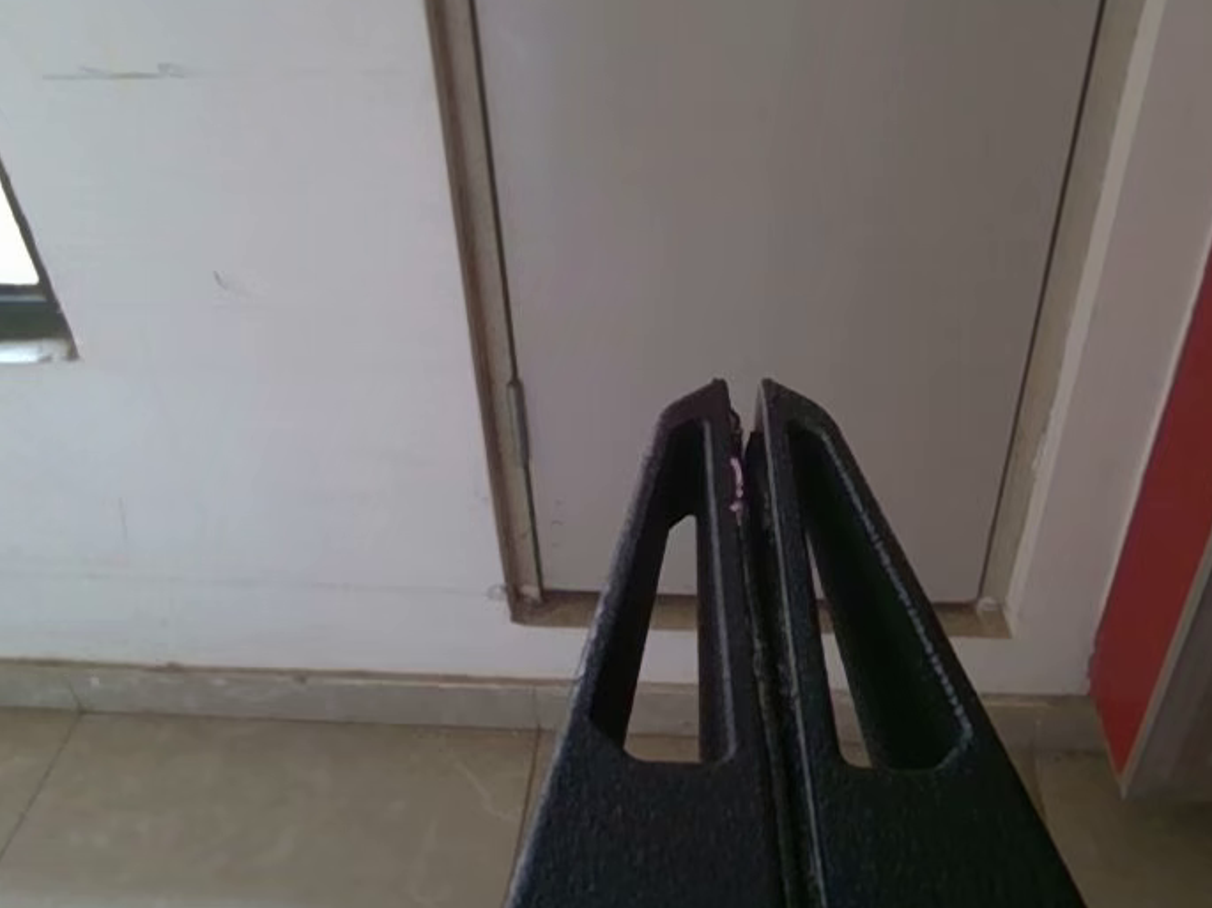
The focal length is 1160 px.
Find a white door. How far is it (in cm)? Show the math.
Position in the image: (779, 174)
Edges: (498, 210), (1058, 210)
Size in the image = 1058 - 498 = 560 px
Real size ≈ 50.2 cm
Depth = focal length × real size / size in the image = 1160 × 50.2 / 560 = 104.0 cm
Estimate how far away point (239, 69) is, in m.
0.967
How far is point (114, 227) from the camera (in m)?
1.073
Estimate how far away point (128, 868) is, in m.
1.336
